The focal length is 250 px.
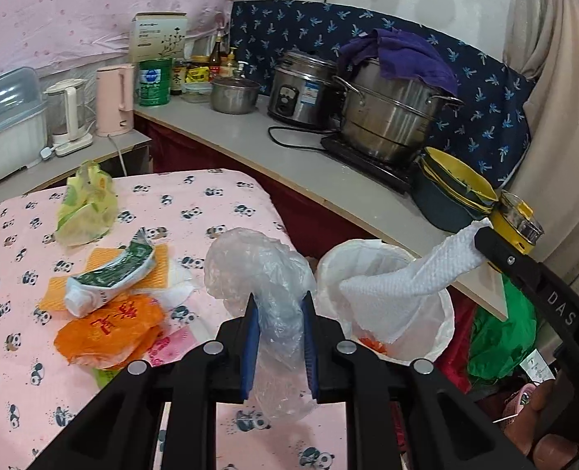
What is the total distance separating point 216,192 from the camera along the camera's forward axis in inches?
19.13

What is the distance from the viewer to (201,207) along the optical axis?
446 mm

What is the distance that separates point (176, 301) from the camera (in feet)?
0.976

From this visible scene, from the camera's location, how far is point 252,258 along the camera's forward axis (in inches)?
4.82

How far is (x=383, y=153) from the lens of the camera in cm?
63.3

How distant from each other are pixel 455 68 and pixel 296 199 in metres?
0.785

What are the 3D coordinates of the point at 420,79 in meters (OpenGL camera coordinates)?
(0.307, 0.357, -0.448)

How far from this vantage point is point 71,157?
1.712ft

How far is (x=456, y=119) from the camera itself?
2.431 feet

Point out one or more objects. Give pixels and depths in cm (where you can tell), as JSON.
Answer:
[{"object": "bin", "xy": [442, 329], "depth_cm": 34.5}, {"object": "toothpaste tube", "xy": [113, 275], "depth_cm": 24.4}, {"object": "crumpled clear plastic bag", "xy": [256, 270]}, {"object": "green bag", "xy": [502, 336]}, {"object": "orange wrapper", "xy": [110, 329], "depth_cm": 20.1}, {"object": "yellow-green bag", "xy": [86, 207], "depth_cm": 28.6}]

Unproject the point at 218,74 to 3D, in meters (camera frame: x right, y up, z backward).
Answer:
(-0.318, 0.738, -0.967)

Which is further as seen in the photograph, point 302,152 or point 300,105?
point 300,105

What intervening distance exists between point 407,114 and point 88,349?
0.740m

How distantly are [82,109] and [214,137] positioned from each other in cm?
60.0

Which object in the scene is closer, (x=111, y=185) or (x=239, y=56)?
(x=111, y=185)

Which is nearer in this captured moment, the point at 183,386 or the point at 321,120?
the point at 183,386

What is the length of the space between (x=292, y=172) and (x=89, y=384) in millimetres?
547

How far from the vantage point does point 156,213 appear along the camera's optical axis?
1.340ft
